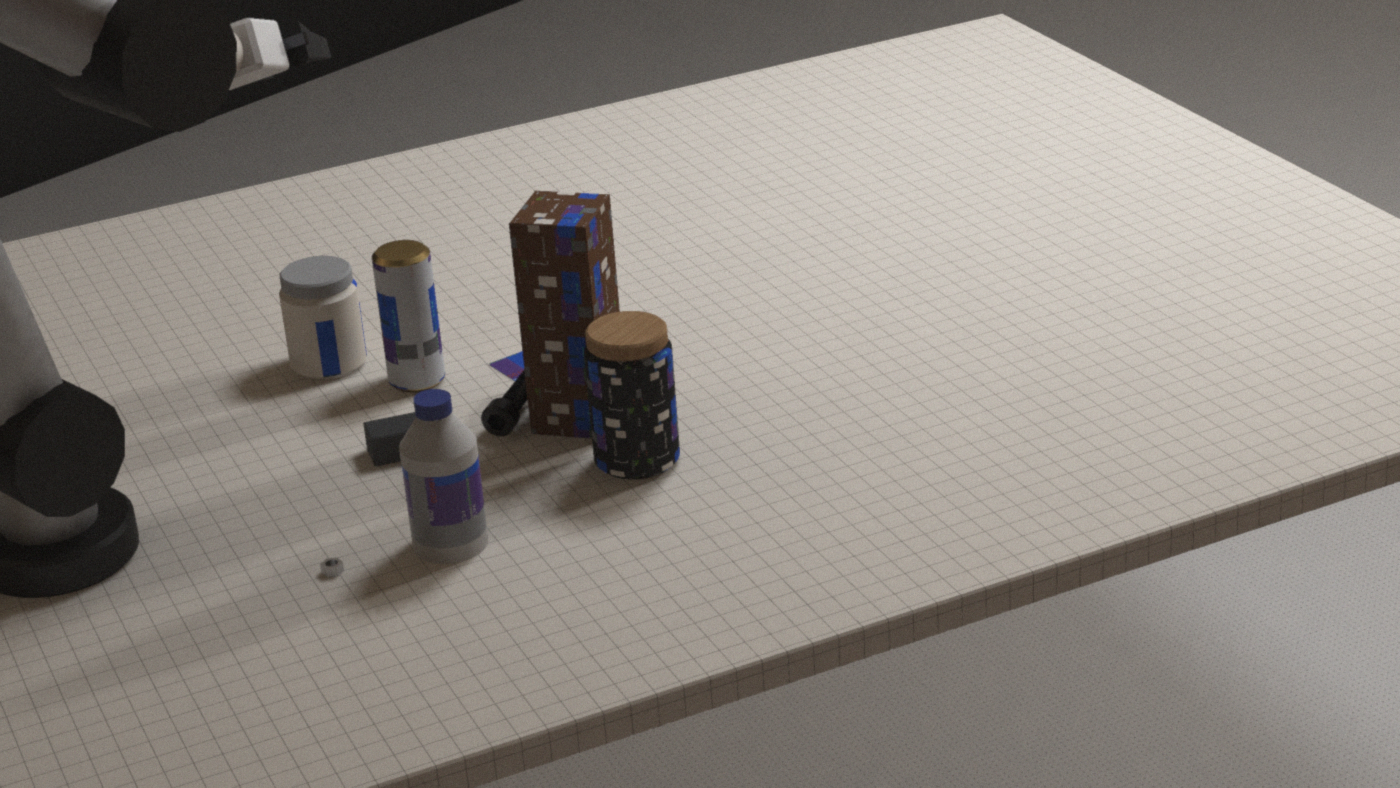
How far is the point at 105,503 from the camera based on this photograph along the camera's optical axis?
2.052 m

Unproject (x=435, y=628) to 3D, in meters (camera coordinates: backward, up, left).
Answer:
(-1.917, -0.182, 0.206)

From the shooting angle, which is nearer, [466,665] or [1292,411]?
[466,665]

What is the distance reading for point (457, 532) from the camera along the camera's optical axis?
78.32 inches

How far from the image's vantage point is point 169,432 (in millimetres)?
2232

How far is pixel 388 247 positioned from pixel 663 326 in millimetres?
311

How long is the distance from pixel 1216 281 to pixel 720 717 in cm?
111.5

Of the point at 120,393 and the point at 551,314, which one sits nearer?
the point at 551,314

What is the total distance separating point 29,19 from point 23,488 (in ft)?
1.260

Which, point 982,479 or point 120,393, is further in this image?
point 120,393

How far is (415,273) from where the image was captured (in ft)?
7.267

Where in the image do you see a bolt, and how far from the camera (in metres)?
(505, 409), 2.171 metres

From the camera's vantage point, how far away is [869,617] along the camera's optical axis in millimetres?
1893

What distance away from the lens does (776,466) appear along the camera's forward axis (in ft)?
6.918

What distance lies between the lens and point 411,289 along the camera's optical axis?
222.0 cm

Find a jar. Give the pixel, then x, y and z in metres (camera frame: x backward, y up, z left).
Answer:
[322, 317], at (-2.269, 0.070, 0.347)

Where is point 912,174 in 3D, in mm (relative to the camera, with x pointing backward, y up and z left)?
(-2649, 236, -228)

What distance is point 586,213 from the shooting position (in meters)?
2.098

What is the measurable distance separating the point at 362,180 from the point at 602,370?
2.514 feet
